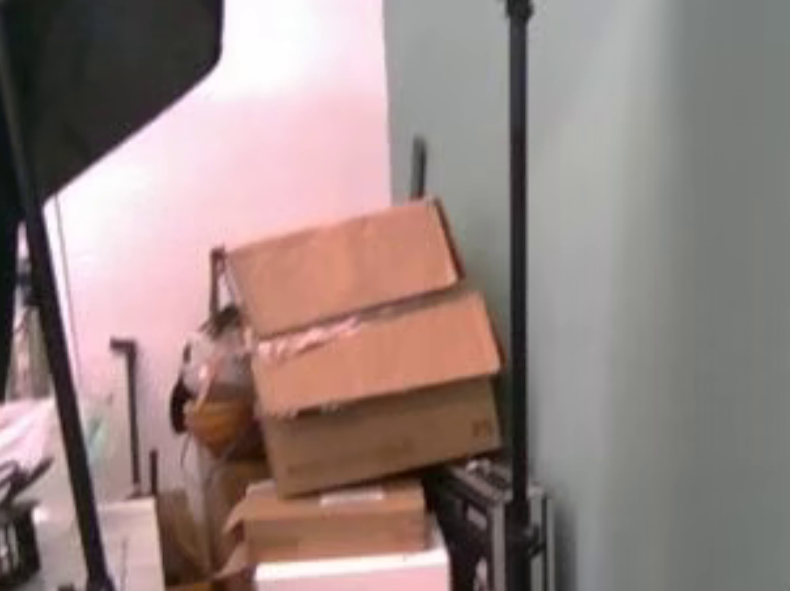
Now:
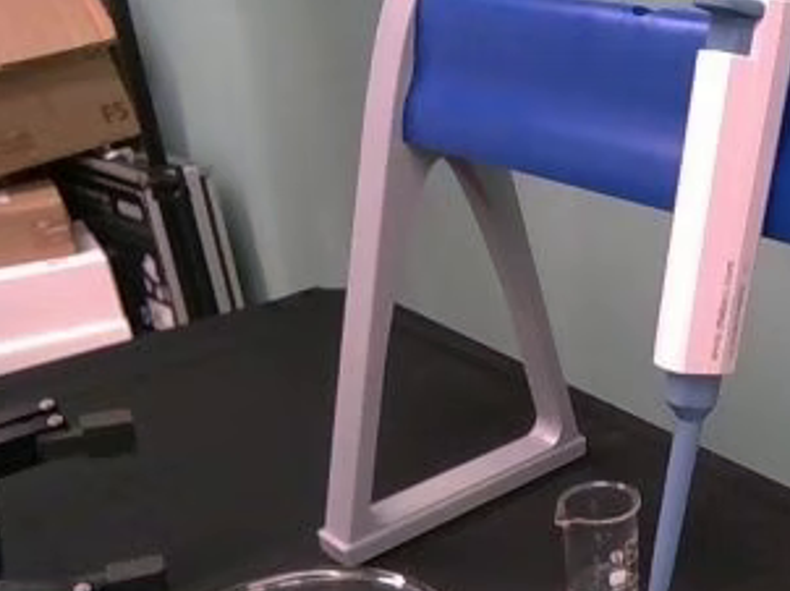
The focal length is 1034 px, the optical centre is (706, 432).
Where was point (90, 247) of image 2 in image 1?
[437, 544]
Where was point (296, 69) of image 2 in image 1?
[649, 425]
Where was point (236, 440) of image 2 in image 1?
out of view
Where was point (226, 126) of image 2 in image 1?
[574, 456]
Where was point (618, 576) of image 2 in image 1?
out of view
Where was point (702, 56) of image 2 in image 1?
out of view
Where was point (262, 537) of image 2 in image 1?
out of view
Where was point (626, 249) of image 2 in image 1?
out of view
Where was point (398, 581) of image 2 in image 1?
out of view
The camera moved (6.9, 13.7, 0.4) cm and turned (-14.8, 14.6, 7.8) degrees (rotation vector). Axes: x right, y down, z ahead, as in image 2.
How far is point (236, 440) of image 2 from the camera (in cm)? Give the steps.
In image 1: out of view, so can't triangulate
Depth ≈ 63.4 cm
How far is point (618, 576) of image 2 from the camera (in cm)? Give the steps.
In image 1: out of view, so can't triangulate
Depth ≈ 49.0 cm
